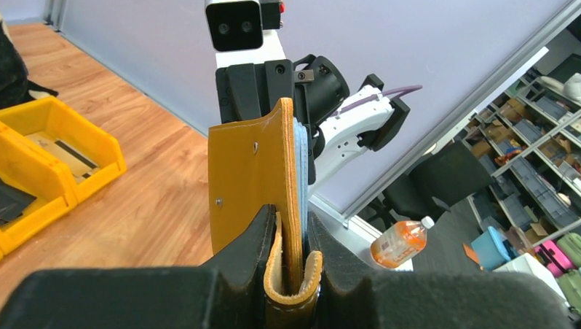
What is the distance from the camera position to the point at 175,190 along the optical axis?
69.2 cm

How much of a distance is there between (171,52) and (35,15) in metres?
0.351

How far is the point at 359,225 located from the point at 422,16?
626mm

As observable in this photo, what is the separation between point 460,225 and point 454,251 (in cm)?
82.9

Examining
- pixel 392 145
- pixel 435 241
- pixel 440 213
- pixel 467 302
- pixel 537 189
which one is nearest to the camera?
pixel 467 302

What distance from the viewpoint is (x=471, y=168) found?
2.434 meters

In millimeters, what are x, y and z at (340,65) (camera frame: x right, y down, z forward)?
(126, -250, 799)

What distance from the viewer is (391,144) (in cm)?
86.9

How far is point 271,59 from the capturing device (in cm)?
26.2

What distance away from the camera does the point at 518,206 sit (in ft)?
14.050

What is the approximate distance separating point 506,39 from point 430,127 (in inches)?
9.85

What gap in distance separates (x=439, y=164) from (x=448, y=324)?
9.471 feet

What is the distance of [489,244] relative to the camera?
366.8cm

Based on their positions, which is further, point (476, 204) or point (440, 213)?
point (476, 204)

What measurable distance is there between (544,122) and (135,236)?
5.903 m

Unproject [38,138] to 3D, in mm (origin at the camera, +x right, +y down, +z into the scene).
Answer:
(-465, -48, 581)

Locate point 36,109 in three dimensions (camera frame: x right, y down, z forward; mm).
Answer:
(-446, -97, 554)

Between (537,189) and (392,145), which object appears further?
(537,189)

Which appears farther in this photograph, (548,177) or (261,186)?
(548,177)

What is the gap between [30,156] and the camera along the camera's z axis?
1.565ft

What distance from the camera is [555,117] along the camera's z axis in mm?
4550

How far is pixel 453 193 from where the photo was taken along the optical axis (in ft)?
7.807

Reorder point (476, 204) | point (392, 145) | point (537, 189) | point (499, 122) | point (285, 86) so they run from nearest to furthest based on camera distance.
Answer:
point (285, 86) < point (392, 145) < point (537, 189) < point (476, 204) < point (499, 122)
